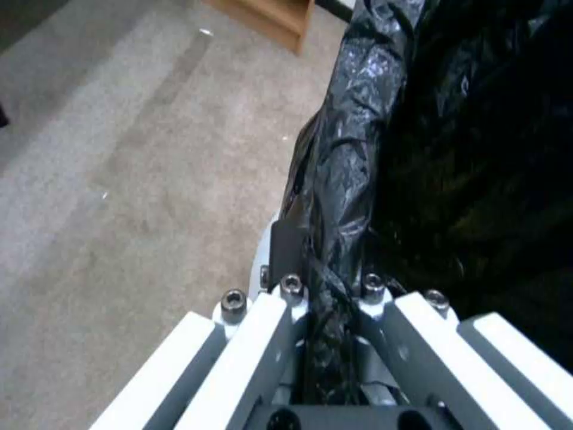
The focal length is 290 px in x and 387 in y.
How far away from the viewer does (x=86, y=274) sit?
0.475 m

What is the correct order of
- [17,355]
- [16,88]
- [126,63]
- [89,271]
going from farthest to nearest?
[126,63] → [16,88] → [89,271] → [17,355]

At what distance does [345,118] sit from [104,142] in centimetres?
63.2

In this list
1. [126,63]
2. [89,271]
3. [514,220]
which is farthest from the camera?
[126,63]

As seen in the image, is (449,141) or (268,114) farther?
(268,114)

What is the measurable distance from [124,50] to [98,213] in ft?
1.273

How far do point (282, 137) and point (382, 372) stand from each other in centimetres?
71.8

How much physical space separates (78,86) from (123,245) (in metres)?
0.333

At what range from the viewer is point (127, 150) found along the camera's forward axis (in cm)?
60.9

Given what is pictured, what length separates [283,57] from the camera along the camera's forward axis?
3.164 ft

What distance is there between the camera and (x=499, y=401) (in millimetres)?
58

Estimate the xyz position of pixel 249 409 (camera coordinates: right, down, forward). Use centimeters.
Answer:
(-0.8, 3.3, 6.6)

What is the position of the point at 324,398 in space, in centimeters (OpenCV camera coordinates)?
(1.2, 4.1, 8.7)

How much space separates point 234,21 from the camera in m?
0.973

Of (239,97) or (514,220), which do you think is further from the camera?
(239,97)

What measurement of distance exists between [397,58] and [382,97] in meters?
0.018

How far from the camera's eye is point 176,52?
0.807 meters

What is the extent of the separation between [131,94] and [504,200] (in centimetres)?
73.0

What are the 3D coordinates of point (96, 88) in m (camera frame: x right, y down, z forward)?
(-0.426, -0.213, 0.662)

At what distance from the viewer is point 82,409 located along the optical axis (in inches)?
15.64

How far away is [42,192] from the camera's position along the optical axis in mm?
515

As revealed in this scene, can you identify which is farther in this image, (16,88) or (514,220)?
(16,88)

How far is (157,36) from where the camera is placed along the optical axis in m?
0.814
